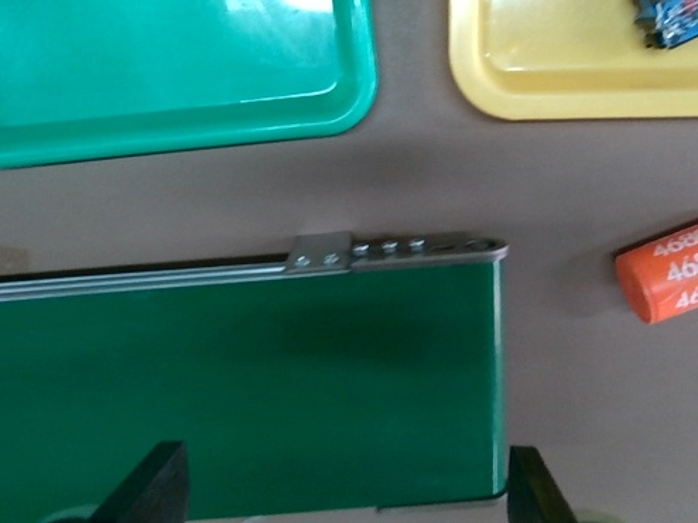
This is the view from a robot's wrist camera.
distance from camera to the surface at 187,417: 31 cm
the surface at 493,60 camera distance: 30 cm
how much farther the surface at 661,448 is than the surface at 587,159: 6 cm
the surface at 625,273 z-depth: 33 cm
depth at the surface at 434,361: 29 cm
